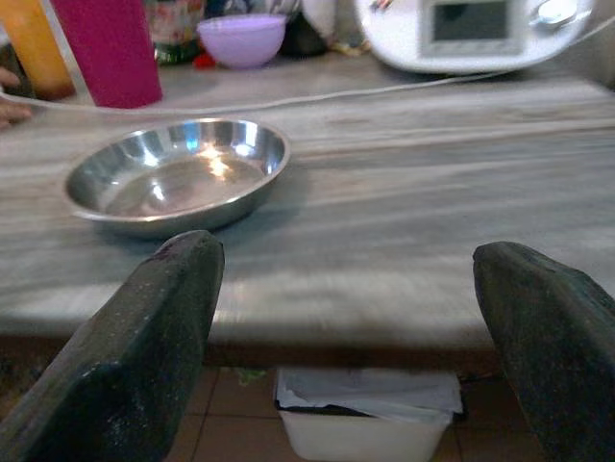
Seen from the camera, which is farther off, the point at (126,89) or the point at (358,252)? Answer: the point at (126,89)
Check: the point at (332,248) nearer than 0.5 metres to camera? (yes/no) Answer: yes
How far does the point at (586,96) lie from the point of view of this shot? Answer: approx. 0.375 metres
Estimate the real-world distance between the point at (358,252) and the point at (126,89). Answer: approx. 0.395 metres
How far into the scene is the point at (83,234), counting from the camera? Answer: approx. 0.241 metres
